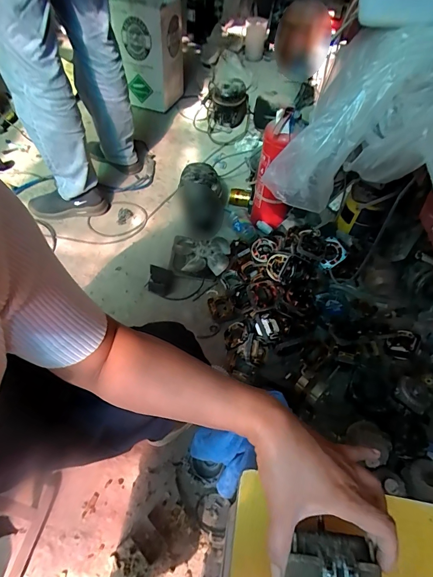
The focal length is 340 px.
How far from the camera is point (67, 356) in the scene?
31.9 centimetres

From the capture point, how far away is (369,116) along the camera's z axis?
1.835ft

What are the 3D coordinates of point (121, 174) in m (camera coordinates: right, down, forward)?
(-0.391, -0.470, 1.392)

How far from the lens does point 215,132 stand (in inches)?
63.33

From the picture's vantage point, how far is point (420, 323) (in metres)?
0.961

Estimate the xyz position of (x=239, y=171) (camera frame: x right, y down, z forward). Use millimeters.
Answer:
(98, -490, 1420)

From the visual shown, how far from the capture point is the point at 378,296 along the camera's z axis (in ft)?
3.627

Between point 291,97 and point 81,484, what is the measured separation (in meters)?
1.944

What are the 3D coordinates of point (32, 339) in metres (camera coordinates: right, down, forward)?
(-0.154, 0.043, 0.284)

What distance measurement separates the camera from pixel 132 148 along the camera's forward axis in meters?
1.283

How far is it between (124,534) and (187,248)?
74.4 centimetres

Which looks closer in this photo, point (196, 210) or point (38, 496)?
point (38, 496)

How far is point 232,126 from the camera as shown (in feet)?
5.144

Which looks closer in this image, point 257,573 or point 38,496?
point 257,573

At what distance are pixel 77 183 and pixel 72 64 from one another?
0.384 m

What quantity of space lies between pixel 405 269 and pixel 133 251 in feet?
2.845

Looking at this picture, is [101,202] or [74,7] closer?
[74,7]

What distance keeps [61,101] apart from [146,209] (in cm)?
43.0

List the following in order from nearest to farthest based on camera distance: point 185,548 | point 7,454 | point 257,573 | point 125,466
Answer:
point 257,573
point 7,454
point 185,548
point 125,466

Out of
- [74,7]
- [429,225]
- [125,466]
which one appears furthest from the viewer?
[74,7]

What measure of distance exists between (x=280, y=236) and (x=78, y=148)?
0.686 meters

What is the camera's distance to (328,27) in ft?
5.612

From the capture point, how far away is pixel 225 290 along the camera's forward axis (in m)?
1.052
